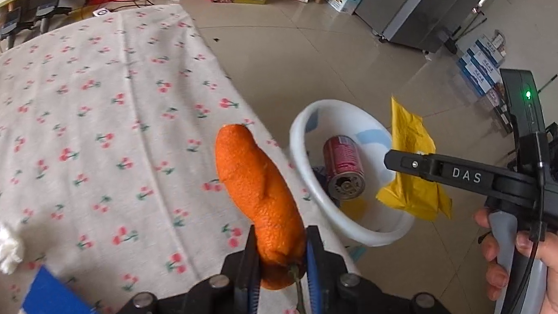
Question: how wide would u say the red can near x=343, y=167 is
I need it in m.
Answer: 0.047 m

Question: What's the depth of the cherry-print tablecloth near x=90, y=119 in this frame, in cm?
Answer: 16.4 cm

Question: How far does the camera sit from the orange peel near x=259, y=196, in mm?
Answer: 95 mm

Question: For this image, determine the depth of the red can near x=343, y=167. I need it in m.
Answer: 0.300 m

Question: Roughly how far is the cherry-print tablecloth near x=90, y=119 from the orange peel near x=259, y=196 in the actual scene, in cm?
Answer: 17.9 cm

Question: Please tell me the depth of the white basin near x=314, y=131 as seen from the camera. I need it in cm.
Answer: 34.5 cm

